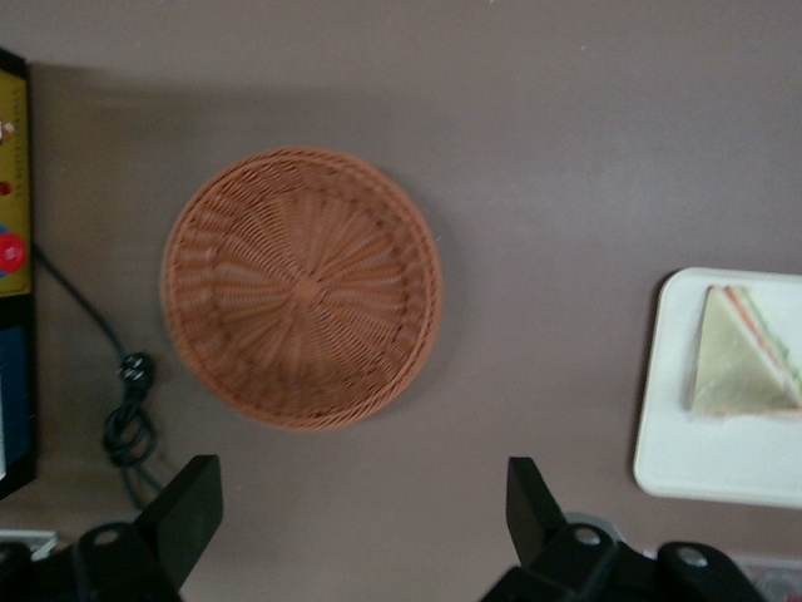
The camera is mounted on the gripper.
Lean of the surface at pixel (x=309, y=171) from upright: 37°
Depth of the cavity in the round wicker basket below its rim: 4.7 cm
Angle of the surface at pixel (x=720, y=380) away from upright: 90°
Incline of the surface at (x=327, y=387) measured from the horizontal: 36°
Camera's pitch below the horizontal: 83°
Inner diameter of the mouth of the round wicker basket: 27.6 cm
